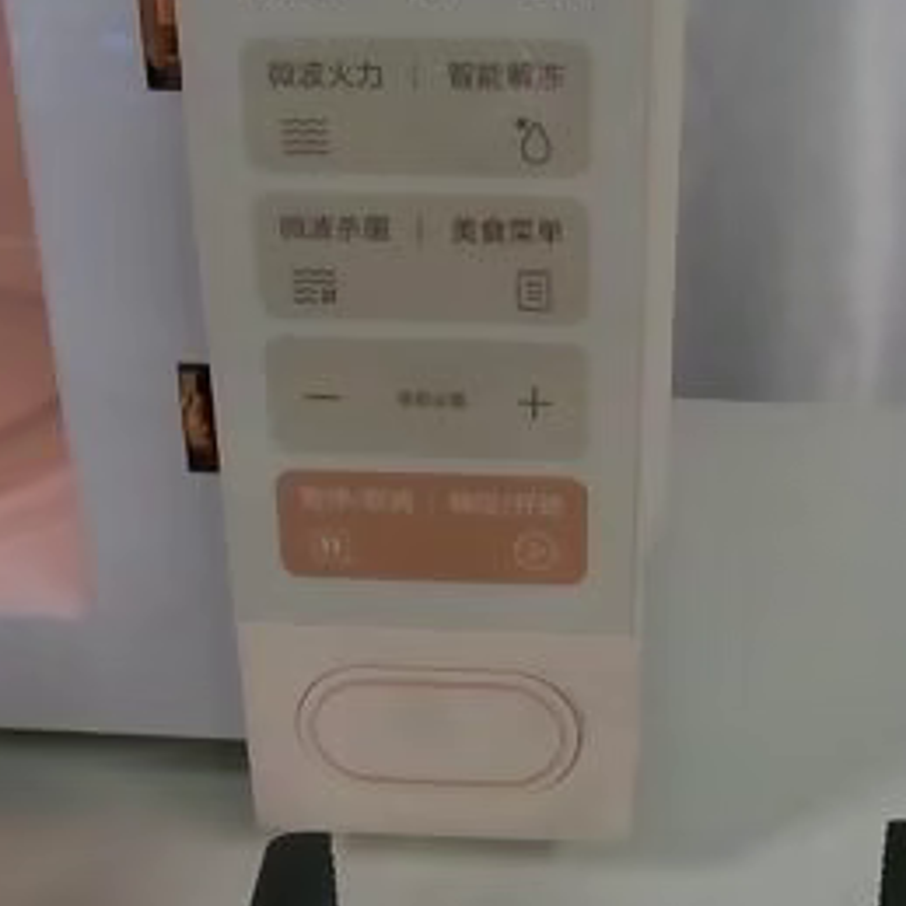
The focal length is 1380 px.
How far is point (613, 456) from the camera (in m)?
0.25
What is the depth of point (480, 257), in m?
0.24
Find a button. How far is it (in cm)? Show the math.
Pixel: (418, 725)
Edge pixels: (298, 722), (578, 732)
Size in the image = √((578 - 298)² + (732 - 722)²) = 280 px
True size ≈ 5.7 cm
Distance from the camera = focal length × true size / size in the image = 1380 × 5.7 / 280 = 28.1 cm
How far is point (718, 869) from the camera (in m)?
0.30
